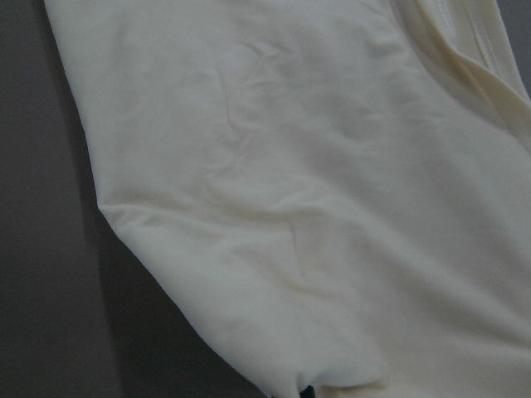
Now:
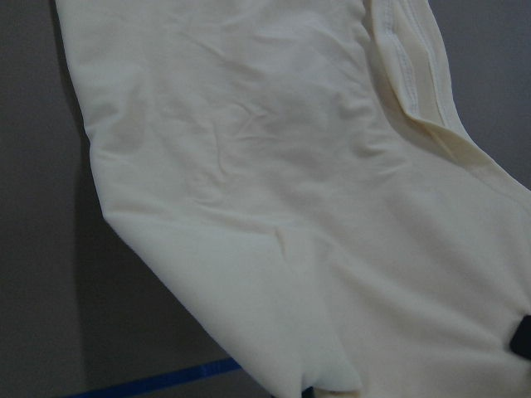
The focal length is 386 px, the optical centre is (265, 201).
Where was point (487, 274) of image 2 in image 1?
out of view
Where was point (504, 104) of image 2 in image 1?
out of view
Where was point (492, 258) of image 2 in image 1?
out of view
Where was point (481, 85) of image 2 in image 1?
out of view
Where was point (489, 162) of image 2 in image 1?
out of view
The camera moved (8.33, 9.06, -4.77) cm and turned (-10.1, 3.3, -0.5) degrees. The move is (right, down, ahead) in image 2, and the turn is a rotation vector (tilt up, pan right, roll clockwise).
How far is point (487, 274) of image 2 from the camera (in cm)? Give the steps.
Match in image 1: out of view, so can't triangulate
Estimated depth ~ 33.7 cm
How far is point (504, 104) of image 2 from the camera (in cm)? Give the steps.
Match in image 1: out of view, so can't triangulate
Estimated depth ~ 39.4 cm
